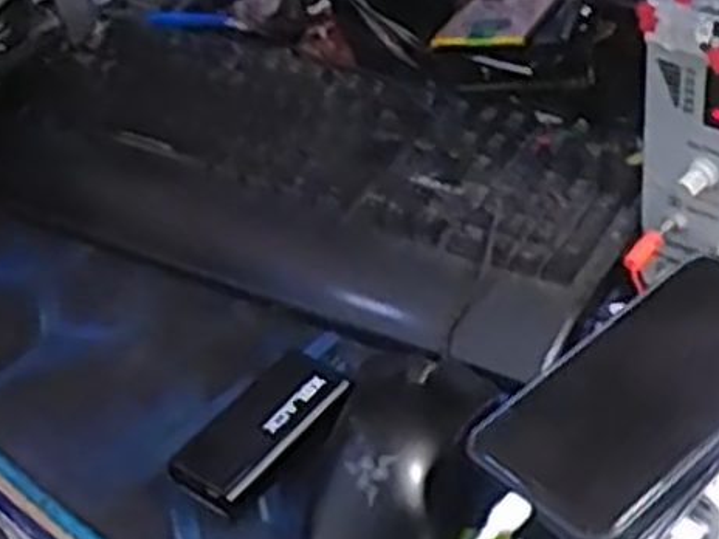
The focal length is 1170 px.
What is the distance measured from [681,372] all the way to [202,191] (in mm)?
339

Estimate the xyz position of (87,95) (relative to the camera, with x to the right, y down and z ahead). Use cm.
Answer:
(-19.0, -12.3, 83.6)

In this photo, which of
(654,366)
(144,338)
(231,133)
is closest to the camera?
(654,366)

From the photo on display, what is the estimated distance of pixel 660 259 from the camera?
0.589m

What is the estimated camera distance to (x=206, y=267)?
685mm

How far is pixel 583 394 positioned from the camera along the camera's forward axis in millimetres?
504

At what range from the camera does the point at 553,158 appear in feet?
2.162

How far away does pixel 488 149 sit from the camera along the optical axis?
0.677 meters

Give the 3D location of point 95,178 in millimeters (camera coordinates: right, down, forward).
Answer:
(-172, -60, 780)

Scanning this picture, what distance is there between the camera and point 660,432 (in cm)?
49.7

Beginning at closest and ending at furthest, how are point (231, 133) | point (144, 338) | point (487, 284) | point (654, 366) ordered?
point (654, 366)
point (487, 284)
point (144, 338)
point (231, 133)

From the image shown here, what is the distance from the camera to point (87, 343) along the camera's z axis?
0.669 meters

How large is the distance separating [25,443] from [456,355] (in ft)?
0.718

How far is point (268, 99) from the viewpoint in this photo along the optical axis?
0.755 m

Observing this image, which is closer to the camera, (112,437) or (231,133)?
(112,437)

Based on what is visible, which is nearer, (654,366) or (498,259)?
(654,366)

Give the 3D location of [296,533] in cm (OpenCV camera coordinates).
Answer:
(-2.7, 11.6, 52.8)

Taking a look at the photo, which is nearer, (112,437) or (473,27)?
(112,437)

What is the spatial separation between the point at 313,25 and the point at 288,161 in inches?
5.93

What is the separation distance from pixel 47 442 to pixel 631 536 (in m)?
0.308

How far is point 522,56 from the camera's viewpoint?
0.663m

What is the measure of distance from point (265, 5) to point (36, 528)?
1.292 feet

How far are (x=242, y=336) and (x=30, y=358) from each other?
0.385ft
